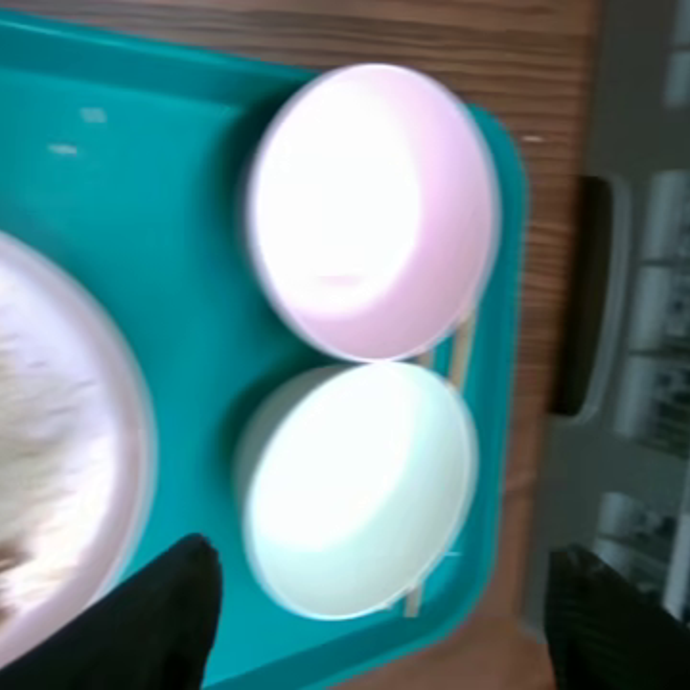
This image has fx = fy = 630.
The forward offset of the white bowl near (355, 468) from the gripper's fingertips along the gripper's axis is 19 centimeters.
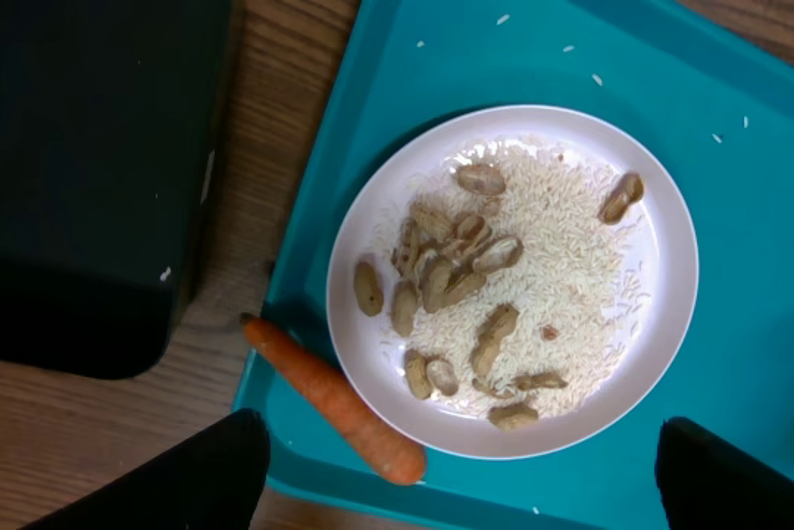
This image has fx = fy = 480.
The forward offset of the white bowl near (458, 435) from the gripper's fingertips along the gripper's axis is 12 centimeters.
